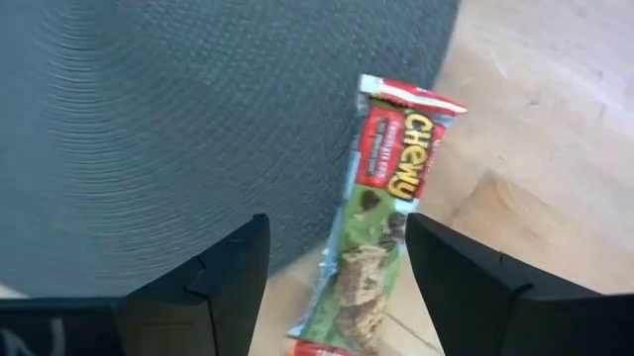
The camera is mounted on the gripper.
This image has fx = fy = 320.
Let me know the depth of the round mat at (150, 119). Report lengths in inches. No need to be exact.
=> approximately 6 inches
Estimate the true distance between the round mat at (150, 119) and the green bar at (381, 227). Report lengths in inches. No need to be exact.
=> approximately 5 inches
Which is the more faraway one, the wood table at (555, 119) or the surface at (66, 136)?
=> the surface at (66, 136)
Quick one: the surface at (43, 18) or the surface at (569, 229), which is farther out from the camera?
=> the surface at (43, 18)
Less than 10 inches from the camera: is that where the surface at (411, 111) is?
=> yes
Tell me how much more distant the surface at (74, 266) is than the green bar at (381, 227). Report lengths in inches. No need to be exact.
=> approximately 2 inches
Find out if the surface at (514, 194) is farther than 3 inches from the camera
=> yes
